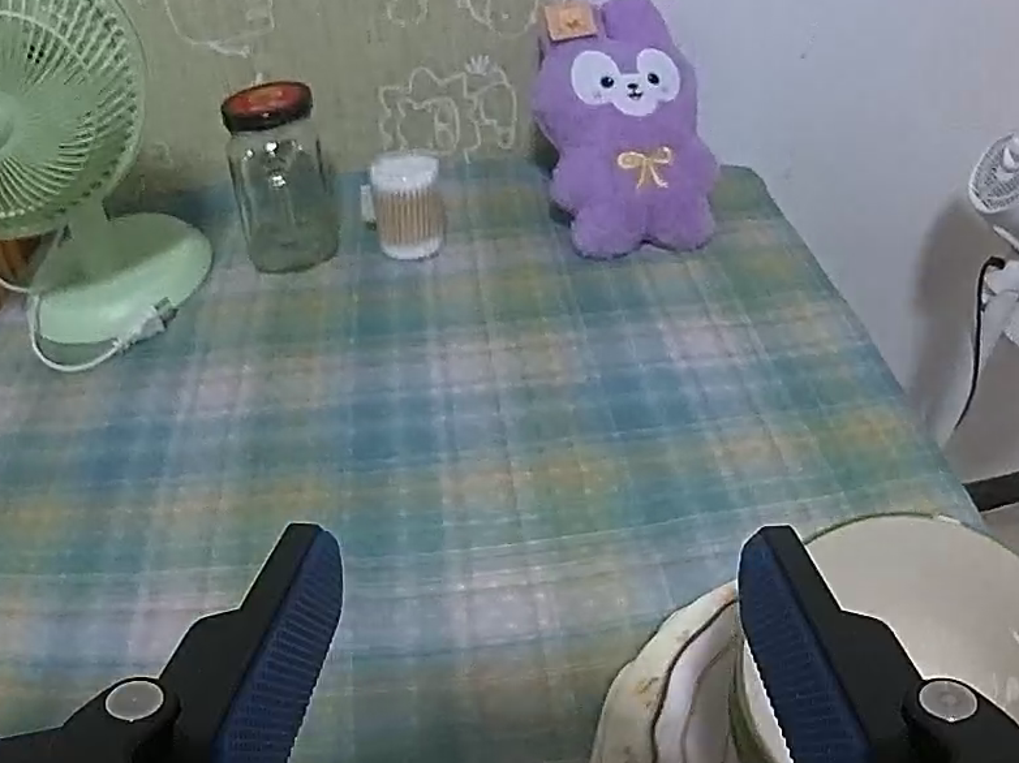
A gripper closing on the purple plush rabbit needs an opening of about 4.7 inches.
